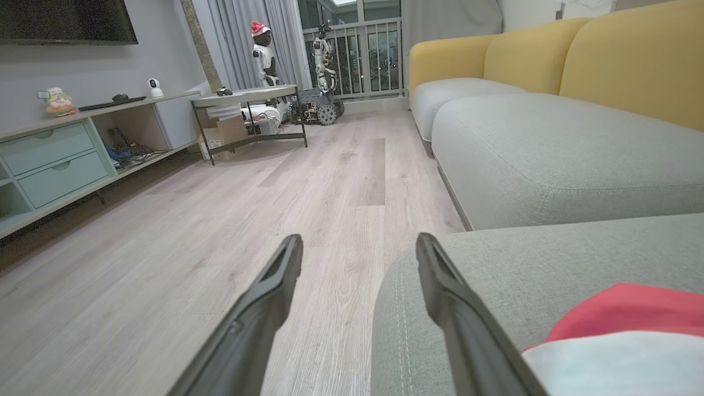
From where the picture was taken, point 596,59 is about 44.6 inches away.
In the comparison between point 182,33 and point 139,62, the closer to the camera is point 139,62.
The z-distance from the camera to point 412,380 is 9.2 inches.
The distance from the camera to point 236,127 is 92.2 inches.
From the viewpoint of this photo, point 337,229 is 44.3 inches away.
